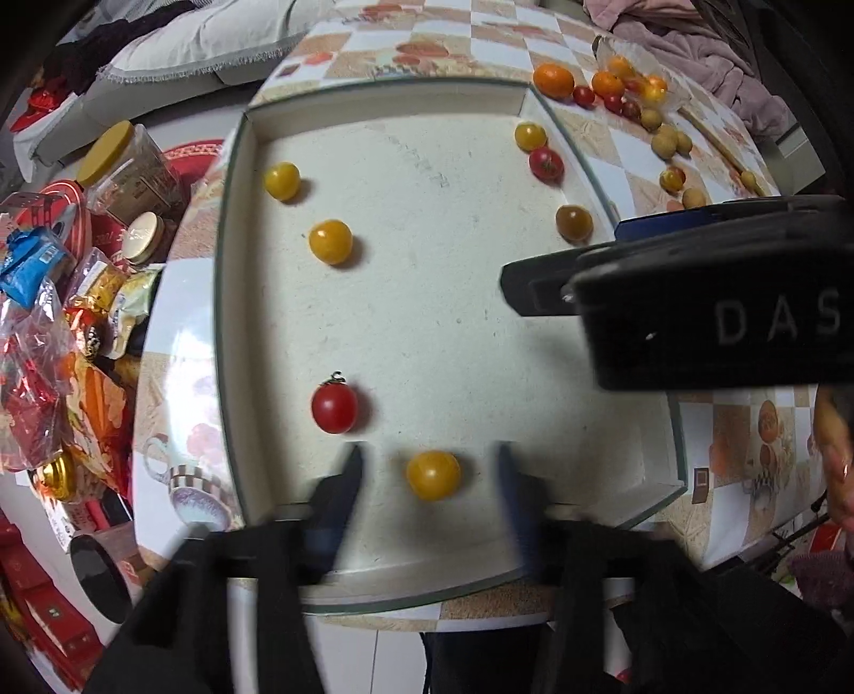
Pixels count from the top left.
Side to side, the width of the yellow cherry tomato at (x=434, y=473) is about 2 centimetres.
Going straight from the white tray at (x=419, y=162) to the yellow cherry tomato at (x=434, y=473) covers 18 centimetres.
